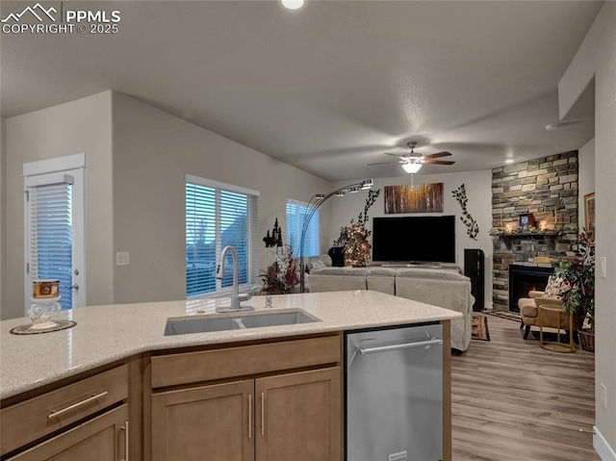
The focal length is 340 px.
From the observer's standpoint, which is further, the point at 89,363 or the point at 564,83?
the point at 564,83

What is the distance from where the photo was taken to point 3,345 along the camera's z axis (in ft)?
4.55

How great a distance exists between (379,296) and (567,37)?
2.20 meters

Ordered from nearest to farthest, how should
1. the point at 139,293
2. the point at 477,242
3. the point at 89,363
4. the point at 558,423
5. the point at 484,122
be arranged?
the point at 89,363 < the point at 558,423 < the point at 139,293 < the point at 484,122 < the point at 477,242

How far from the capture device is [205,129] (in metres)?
4.20

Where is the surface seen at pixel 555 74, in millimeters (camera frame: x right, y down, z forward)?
(2078, -1307, 2875)

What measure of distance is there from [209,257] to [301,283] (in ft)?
5.91

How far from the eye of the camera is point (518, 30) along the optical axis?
89.1 inches

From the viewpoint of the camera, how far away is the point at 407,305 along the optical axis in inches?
85.0

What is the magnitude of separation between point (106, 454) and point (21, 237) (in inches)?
138

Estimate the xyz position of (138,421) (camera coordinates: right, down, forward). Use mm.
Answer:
(-699, 784, 1411)

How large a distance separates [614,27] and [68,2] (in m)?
3.10

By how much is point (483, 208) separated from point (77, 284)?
6948mm

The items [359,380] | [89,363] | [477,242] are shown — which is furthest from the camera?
[477,242]

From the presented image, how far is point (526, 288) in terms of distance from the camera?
20.4 feet

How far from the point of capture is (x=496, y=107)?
11.7 ft

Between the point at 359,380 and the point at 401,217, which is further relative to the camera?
the point at 401,217

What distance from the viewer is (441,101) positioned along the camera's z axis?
342 cm

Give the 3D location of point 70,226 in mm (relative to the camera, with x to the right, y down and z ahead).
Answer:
(-2339, -38, 3381)

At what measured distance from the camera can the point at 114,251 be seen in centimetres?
311

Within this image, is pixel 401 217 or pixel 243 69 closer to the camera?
pixel 243 69

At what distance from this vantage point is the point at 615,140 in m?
1.89

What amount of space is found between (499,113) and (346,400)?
349cm
